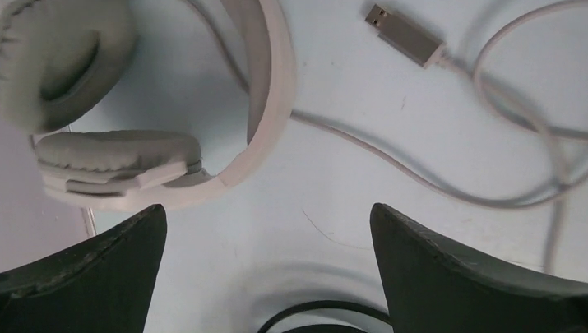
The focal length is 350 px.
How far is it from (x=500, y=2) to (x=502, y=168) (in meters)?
0.094

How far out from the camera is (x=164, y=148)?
0.209 meters

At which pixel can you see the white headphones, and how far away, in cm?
(47,52), 20.9 cm

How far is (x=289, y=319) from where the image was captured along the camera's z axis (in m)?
0.316

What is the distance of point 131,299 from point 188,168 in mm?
115

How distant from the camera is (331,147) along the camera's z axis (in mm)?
251

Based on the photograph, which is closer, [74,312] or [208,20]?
[74,312]

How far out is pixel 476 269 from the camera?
0.083 meters

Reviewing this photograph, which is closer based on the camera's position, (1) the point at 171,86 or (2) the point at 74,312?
(2) the point at 74,312

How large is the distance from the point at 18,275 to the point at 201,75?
21.4cm

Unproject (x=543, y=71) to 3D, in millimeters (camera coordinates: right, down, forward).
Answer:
(135, -52, 198)

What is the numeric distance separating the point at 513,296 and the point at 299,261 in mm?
241

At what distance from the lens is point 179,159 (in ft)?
0.676

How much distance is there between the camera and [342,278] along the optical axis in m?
0.287

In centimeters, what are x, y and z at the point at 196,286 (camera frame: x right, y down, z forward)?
(-9.7, 11.9, 34.5)

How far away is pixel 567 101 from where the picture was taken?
7.87 inches

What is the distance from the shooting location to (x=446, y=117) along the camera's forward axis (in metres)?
0.221

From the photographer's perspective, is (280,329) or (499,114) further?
(280,329)
